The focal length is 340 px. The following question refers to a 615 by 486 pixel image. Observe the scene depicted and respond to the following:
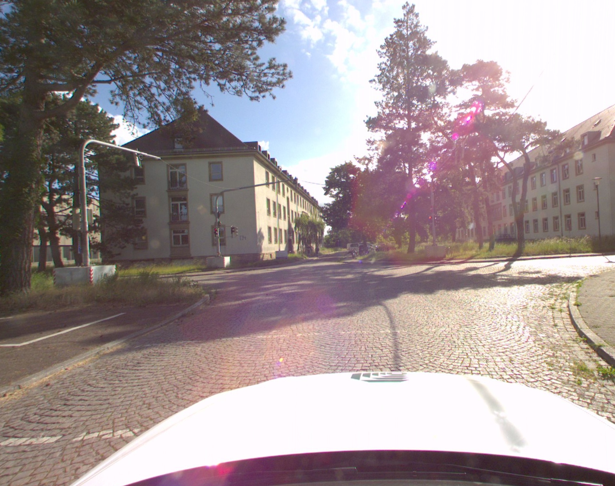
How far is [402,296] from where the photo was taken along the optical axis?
9.30 m

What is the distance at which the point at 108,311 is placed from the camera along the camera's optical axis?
995cm

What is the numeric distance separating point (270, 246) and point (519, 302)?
3816cm

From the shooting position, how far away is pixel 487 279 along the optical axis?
1179 centimetres

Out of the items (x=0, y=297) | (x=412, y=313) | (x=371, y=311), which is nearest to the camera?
(x=412, y=313)

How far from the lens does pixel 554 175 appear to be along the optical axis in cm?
4453

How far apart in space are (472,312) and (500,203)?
67062 mm

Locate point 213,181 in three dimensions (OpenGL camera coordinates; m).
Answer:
(-9.75, 6.57, -40.14)

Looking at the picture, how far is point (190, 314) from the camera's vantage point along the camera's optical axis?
9.25 m

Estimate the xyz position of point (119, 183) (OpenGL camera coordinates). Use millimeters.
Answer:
(-16531, 5341, -35220)

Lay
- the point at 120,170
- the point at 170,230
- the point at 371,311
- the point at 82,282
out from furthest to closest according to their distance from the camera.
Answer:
1. the point at 170,230
2. the point at 120,170
3. the point at 82,282
4. the point at 371,311

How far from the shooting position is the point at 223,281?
18.4m

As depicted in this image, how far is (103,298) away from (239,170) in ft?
98.2

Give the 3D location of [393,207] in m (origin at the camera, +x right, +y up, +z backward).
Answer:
(7.76, 3.12, -30.10)

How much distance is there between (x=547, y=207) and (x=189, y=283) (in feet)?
174

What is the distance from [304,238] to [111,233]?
25.9 metres

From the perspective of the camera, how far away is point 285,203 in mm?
54412

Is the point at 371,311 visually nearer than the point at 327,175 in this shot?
Yes

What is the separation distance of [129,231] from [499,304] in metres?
35.2

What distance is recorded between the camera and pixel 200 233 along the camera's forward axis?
40.3 metres

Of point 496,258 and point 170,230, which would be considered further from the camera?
point 170,230

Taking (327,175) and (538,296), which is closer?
(538,296)

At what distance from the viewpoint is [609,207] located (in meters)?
33.6
